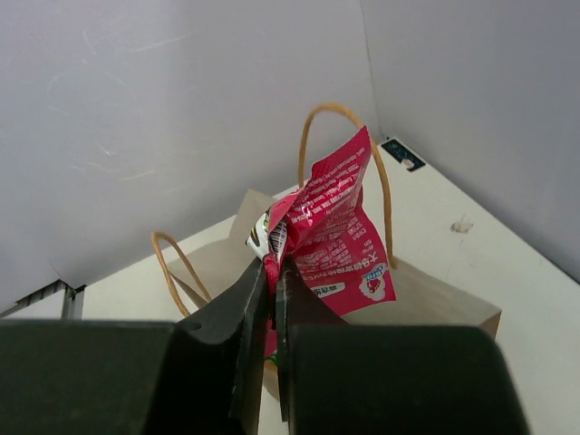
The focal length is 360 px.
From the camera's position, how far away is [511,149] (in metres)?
0.456

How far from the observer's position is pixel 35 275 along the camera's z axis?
27.63 inches

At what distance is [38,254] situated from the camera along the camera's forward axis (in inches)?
26.55

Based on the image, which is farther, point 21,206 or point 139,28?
point 21,206

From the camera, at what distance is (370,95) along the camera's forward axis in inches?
27.92

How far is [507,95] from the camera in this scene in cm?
42.0

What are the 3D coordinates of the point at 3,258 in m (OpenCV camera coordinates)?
(-0.536, 0.067, 0.655)

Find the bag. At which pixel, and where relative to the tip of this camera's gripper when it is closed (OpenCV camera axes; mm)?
(435,306), offset (95, 35, 67)

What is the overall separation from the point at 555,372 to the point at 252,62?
0.595 m

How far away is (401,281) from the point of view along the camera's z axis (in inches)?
9.09

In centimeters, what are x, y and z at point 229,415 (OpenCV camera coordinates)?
(-1.1, 3.4, 6.2)

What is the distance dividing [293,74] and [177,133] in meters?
0.230

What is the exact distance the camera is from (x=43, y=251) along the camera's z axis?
67.4cm

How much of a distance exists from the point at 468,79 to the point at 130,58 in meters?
0.484

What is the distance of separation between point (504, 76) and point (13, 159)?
0.712m

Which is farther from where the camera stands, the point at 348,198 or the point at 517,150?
the point at 517,150

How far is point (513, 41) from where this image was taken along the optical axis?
38.0 cm

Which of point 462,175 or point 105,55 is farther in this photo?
point 462,175
